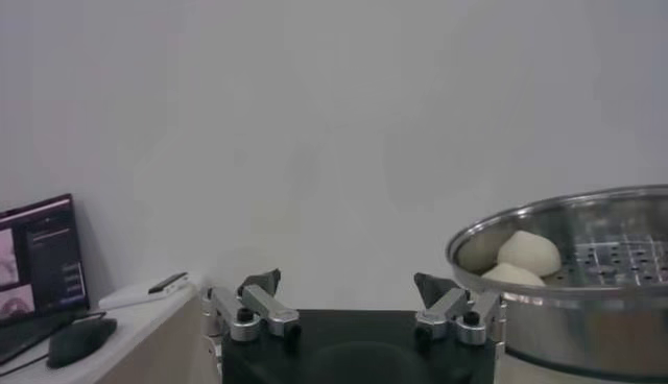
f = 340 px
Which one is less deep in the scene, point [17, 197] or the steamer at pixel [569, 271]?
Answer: steamer at pixel [569, 271]
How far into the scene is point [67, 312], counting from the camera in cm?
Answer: 72.4
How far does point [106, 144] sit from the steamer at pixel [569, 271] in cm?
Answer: 86.9
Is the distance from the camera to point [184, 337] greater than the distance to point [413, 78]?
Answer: yes
